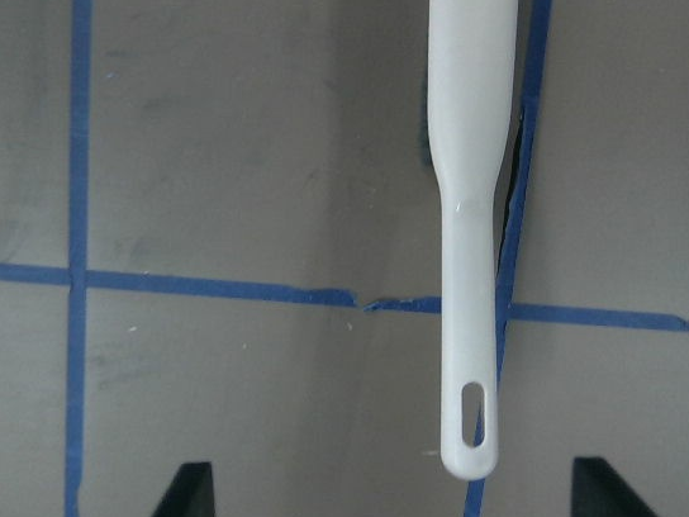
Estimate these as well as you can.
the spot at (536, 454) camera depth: 35.2 centimetres.
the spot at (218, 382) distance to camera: 33.9 centimetres.
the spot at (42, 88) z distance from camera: 30.7 centimetres.
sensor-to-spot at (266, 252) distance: 32.6 centimetres.
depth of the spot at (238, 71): 30.8 centimetres.
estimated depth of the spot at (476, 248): 26.6 centimetres.
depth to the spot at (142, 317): 33.1 centimetres.
